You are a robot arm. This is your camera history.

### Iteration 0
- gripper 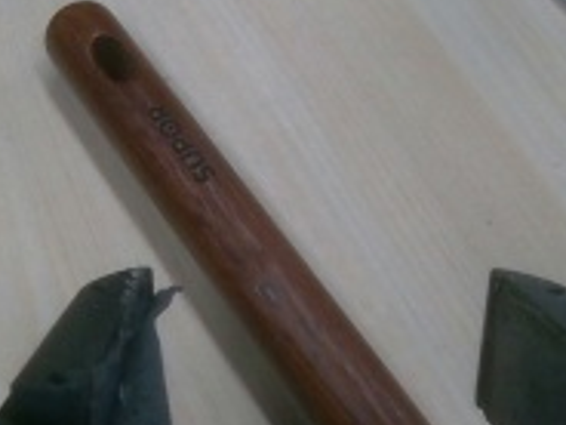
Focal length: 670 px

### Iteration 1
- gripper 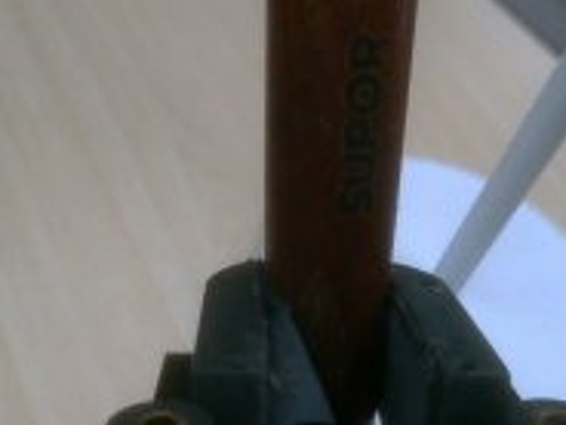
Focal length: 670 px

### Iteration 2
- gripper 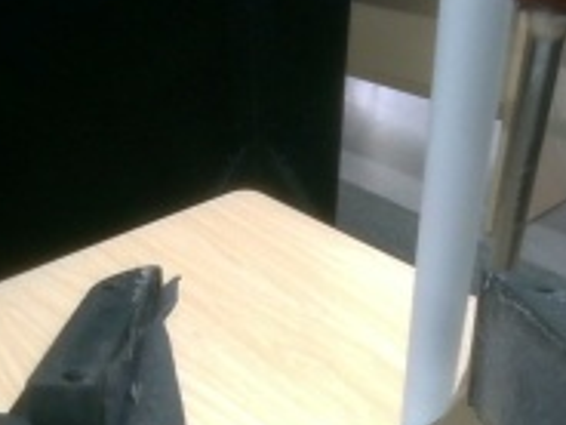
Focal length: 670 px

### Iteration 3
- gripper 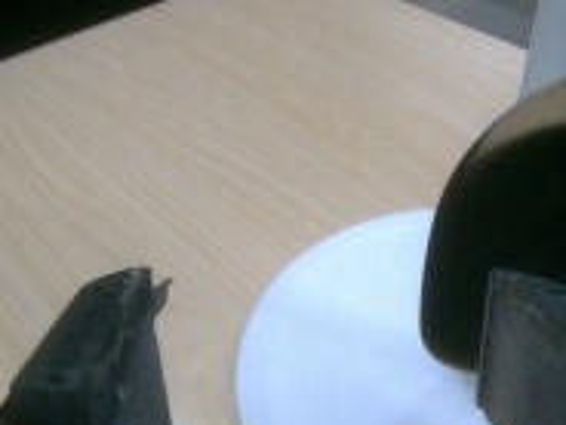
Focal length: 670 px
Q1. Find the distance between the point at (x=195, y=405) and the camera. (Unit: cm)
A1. About 28.5 cm.

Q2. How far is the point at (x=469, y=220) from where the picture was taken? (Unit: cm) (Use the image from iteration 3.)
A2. Estimated at 15.4 cm.

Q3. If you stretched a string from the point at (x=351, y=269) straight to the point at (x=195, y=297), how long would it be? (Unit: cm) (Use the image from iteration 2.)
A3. About 14.5 cm, straight-line.

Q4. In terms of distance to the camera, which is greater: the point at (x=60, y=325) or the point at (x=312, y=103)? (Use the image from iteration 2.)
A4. The point at (x=312, y=103), by depth.

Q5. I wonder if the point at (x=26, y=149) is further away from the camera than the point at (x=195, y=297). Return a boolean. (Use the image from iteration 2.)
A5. True

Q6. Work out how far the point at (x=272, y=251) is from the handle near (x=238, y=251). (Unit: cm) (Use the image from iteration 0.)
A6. It comes to 0.7 cm.

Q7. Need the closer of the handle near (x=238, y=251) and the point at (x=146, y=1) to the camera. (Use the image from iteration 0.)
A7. The handle near (x=238, y=251).

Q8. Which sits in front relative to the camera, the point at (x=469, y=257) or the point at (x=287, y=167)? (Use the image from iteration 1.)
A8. The point at (x=287, y=167), I think.

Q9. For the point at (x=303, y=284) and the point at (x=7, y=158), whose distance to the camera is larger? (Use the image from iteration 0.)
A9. The point at (x=7, y=158) is the more distant one.

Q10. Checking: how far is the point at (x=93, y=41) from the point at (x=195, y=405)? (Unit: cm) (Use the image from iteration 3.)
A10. The distance is about 36.1 cm.

